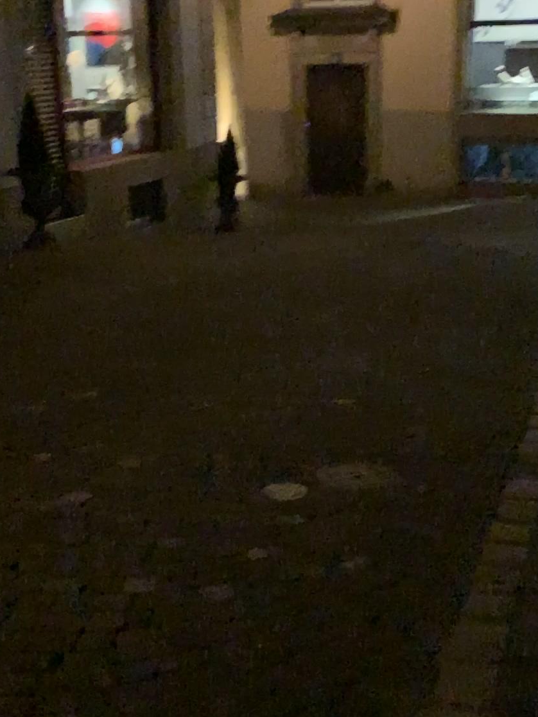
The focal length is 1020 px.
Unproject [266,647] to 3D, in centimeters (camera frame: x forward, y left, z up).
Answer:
(270, 1, -76)

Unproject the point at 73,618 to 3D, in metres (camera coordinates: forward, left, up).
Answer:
(2.84, 0.54, -0.71)

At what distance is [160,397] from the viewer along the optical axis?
486cm

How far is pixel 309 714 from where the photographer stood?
241 centimetres

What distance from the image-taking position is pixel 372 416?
4.62m

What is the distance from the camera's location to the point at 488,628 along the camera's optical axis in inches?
110

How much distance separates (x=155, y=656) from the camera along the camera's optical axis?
2647 millimetres

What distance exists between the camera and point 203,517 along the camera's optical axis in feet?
11.7

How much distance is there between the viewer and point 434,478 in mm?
3908

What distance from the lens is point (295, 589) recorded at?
9.96ft

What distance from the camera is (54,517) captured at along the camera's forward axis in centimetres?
354
